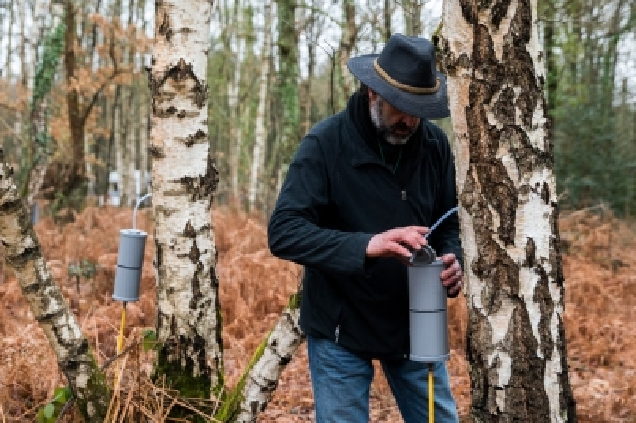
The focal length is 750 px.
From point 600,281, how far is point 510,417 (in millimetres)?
7935

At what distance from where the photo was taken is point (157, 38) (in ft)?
11.4

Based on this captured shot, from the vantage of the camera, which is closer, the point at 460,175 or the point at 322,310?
the point at 460,175

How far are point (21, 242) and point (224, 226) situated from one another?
350 inches

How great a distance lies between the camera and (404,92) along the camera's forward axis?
284cm

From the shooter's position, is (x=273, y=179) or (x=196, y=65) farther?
(x=273, y=179)

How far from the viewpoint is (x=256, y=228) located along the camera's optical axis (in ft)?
35.4

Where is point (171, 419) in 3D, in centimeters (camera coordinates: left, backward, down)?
(66, -337, 93)

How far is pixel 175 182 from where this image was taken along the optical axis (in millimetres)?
3466

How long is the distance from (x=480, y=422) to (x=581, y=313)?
6.47 meters

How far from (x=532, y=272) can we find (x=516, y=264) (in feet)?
0.18

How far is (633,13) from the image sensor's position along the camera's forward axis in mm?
15109

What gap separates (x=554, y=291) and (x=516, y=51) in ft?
2.48

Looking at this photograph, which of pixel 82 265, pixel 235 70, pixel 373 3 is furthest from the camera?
pixel 235 70

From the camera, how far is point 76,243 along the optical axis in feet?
32.8

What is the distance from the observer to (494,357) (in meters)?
2.41

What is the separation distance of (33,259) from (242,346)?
3430 millimetres

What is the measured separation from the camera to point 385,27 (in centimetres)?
1091

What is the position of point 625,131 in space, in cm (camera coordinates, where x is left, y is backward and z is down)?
(-902, -2268, -234)

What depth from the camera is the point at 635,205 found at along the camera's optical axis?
74.9 feet

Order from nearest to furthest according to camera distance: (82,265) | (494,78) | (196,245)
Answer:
(494,78) < (196,245) < (82,265)

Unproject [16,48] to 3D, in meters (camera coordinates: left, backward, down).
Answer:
(11.24, -27.52, -6.10)

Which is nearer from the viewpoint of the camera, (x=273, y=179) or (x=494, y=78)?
(x=494, y=78)
